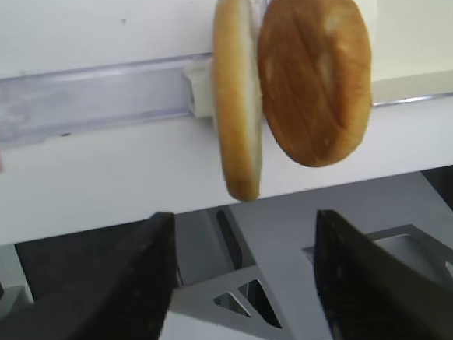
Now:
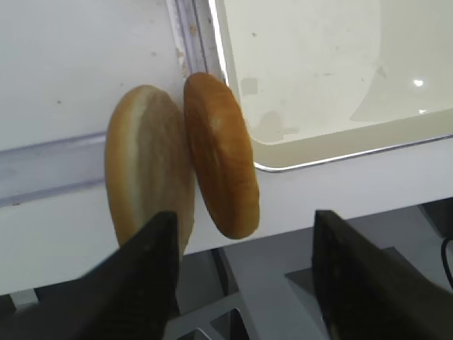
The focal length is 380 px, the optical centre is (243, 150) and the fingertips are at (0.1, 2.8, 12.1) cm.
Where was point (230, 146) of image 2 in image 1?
[350, 46]
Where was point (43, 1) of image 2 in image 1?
out of view
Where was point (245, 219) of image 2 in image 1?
[352, 133]
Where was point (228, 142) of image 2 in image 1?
[348, 42]
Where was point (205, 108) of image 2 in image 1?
[317, 9]
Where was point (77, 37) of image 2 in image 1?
out of view
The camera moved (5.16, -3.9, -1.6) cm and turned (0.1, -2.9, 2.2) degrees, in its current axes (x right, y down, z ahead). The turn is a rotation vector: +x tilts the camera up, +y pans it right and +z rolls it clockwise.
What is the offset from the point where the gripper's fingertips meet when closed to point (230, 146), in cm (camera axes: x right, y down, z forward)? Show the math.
In image 1: (350, 46)
Lens distortion: small
Corrected for the turn = (350, 46) rotated by (-0.1, 2.9, -2.2) degrees = (367, 41)
Disparity in x = 367 − 230 = 137 px
Pixels from centre = 367 − 243 = 124 px
Depth = (focal length × move right − pixels from centre × move ahead) / disparity = (380 × 5.16 − 124 × (-1.6)) / 137 = (1960.8 − (-198.4)) / 137 = 2159.2 / 137 = 15.8 cm
Right of the camera = (x − centre x) × depth / focal length = (230 − 243) × 15.8 / 380 = -0.5 cm
Down from the camera = (y − centre y) × depth / focal length = (146 − 150) × 15.8 / 380 = -0.2 cm
Offset = (right, down, depth) − fingertips = (-0.5, -0.2, 15.8) − (0.1, 2.8, 12.1) = (-0.6, -3.0, 3.7) cm
Between the fingers? no
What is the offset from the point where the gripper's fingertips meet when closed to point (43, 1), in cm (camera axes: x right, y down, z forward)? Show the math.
In image 1: out of view, so can't triangulate
Depth by eye ≈ 21.0 cm
Right of the camera ≈ -10.9 cm
Down from the camera ≈ -8.2 cm
Offset = (right, down, depth) − fingertips = (-10.9, -8.2, 21.0) − (0.1, 2.8, 12.1) = (-11.0, -11.0, 8.9) cm
Between the fingers? no
